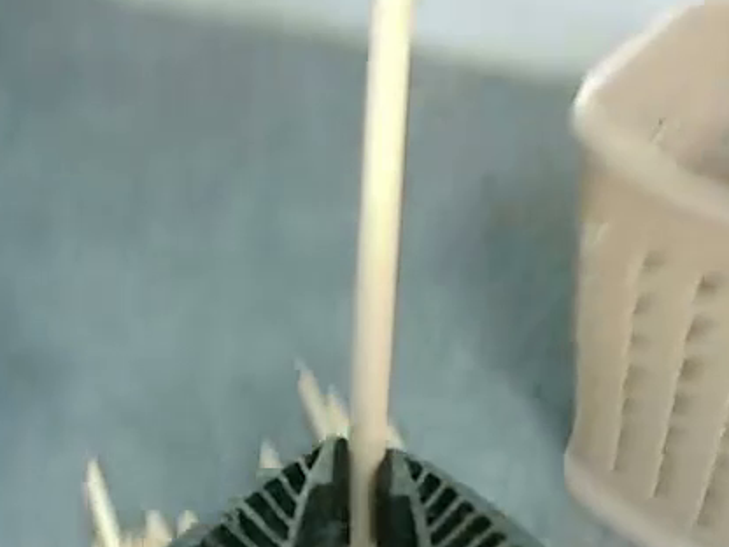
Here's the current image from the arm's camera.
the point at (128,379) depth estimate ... 355 mm
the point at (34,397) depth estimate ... 357 mm
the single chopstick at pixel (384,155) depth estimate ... 120 mm
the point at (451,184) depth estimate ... 414 mm
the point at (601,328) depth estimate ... 219 mm
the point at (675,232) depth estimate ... 175 mm
